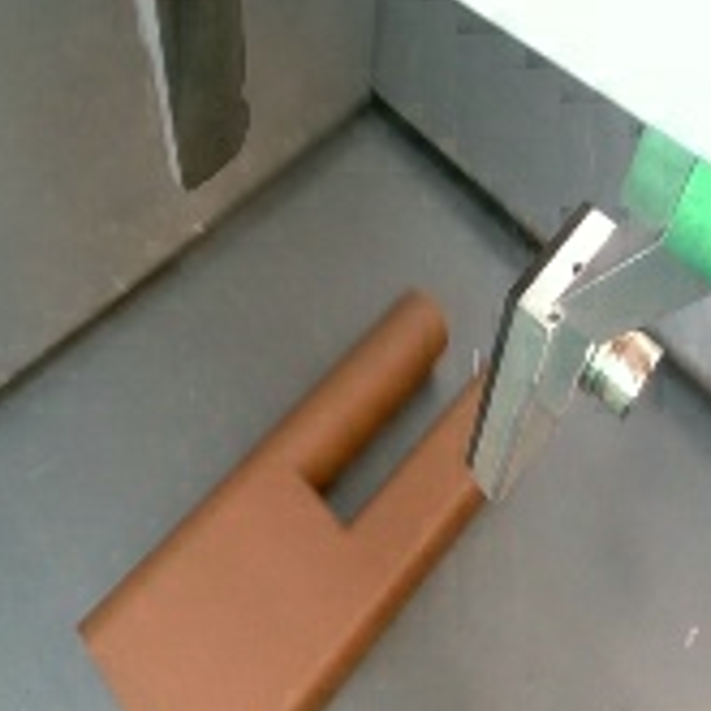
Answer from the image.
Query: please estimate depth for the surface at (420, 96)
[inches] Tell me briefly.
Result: The estimated depth of the surface at (420, 96) from the camera is 12.7 in.
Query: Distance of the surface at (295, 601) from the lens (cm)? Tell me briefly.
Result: From where the picture was taken, the surface at (295, 601) is about 19.6 cm away.
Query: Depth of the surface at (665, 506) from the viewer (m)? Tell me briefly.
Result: In this image, the depth of the surface at (665, 506) is roughly 0.249 m.
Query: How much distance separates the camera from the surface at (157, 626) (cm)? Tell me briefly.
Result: The camera sees the surface at (157, 626) at a depth of 18.9 cm.
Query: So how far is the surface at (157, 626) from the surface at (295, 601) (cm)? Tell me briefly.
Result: A string stretched from the surface at (157, 626) to the surface at (295, 601) would measure 4.1 cm.
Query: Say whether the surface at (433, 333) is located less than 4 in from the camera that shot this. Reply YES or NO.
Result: NO
